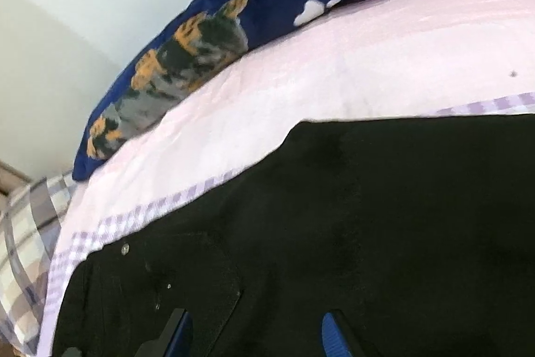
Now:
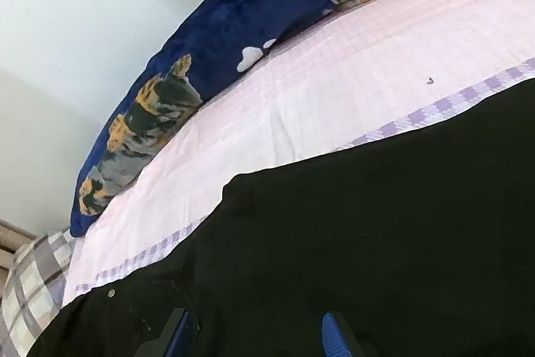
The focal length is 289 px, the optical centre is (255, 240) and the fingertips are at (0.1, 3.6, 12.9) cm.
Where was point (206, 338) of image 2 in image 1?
[250, 305]
